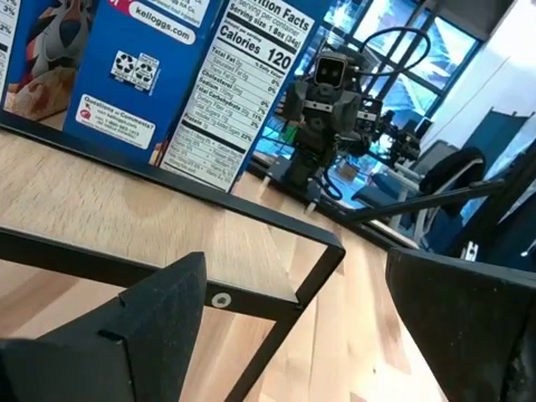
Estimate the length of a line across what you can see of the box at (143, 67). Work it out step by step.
True size ≈ 4.6 cm
Edges: (86, 48), (190, 84)
Apparent size = √((190 − 86)² + (84 − 48)²) = 110 px
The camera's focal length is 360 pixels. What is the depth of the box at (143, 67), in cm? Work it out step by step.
Distance from the camera = focal length × true size / apparent size = 360 × 4.6 / 110 = 15.1 cm
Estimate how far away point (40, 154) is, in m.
0.158
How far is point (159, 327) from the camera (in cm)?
7.4
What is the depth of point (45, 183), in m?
0.145
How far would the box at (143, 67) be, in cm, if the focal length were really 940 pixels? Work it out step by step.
Distance from the camera = focal length × true size / apparent size = 940 × 4.6 / 110 = 39.3 cm
